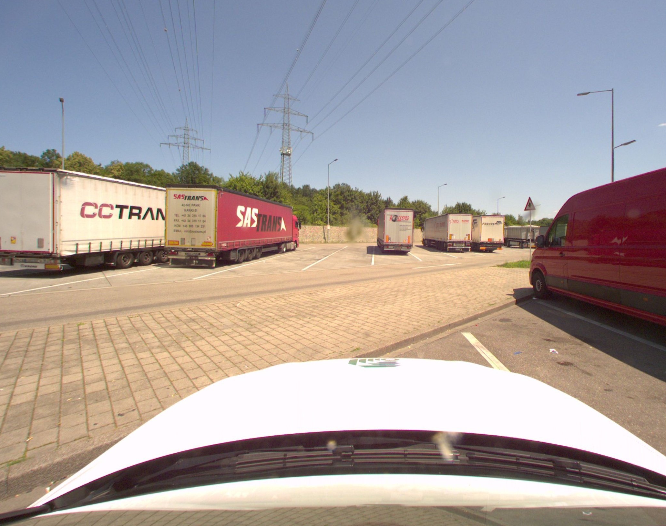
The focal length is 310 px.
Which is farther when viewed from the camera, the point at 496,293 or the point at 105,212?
the point at 105,212

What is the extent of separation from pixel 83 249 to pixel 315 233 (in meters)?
35.2

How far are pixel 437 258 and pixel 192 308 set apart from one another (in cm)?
1992

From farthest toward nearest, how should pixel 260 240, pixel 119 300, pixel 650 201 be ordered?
pixel 260 240
pixel 119 300
pixel 650 201

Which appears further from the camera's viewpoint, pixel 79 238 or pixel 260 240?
pixel 260 240

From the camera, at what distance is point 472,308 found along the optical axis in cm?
633

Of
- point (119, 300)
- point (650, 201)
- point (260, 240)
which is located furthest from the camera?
point (260, 240)

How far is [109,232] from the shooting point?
14.9 meters

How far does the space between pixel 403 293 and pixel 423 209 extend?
64475 millimetres

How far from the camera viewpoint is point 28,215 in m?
12.8

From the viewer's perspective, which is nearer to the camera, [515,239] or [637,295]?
[637,295]

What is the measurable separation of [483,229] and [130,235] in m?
29.5

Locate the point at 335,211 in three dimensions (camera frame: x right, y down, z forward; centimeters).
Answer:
(70, -870, 5312)

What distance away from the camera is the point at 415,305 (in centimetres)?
662

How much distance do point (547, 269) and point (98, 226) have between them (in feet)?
54.7

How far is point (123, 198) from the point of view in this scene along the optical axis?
50.6 ft

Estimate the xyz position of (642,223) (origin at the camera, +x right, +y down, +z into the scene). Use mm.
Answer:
(4653, -575, 4146)

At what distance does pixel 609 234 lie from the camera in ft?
15.9

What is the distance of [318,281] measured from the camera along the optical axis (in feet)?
36.9

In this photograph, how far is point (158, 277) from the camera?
13.6 m

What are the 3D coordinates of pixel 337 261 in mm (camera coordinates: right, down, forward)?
(417, -125, 20641)

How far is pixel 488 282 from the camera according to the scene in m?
9.66

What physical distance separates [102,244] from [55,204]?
7.74 ft
